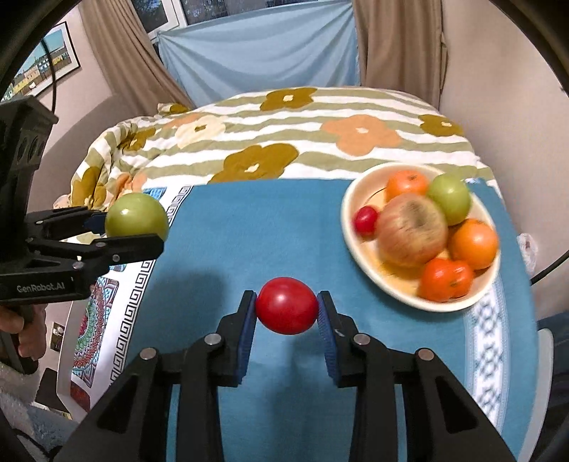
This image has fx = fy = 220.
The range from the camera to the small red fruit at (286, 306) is ten centimetres.
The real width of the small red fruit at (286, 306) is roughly three centimetres.
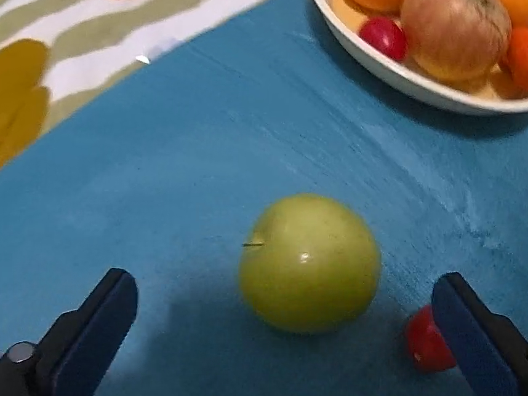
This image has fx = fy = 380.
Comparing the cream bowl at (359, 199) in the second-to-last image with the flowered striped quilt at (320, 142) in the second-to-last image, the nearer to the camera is the cream bowl.
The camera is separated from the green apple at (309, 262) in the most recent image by twelve centimetres.
